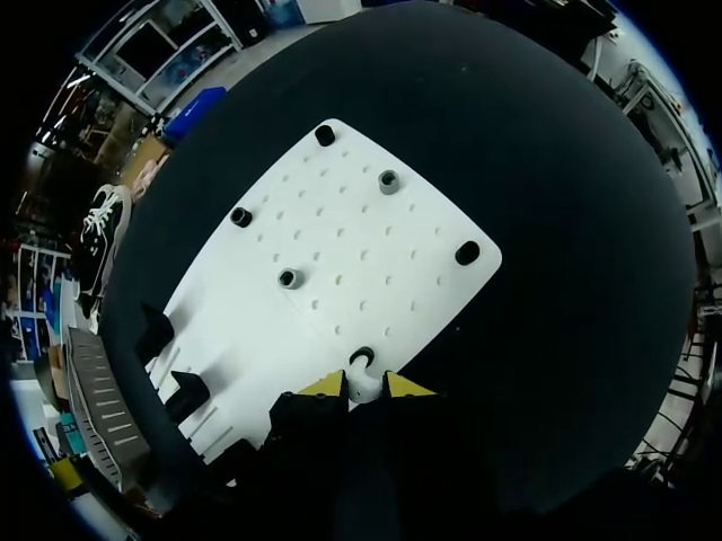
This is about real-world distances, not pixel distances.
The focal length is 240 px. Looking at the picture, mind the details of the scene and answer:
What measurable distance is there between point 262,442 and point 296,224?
0.156m

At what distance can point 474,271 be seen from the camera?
0.124 meters

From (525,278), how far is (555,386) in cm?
8.1

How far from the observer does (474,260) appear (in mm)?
125

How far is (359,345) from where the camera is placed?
13.0 cm

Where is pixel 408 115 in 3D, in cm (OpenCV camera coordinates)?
(3.3, -12.8, 14.7)

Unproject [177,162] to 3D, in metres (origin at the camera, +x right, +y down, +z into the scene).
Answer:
(-0.220, -0.141, 0.186)

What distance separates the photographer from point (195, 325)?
0.149 m

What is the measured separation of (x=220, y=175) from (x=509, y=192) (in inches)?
9.14

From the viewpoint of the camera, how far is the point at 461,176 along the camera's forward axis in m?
0.136

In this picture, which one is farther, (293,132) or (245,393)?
(293,132)

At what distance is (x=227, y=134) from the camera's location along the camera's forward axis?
17.5cm

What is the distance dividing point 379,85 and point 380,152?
3.52 inches

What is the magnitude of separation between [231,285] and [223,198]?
7.9 cm

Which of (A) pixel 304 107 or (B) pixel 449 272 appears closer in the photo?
(B) pixel 449 272

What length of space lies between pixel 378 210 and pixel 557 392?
0.176 metres

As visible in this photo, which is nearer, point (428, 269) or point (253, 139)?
point (428, 269)

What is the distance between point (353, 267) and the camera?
0.440 feet

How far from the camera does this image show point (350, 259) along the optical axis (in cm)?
13.5

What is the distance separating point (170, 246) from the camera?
0.561 feet

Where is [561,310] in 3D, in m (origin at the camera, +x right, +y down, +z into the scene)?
(0.130, 0.018, 0.119)
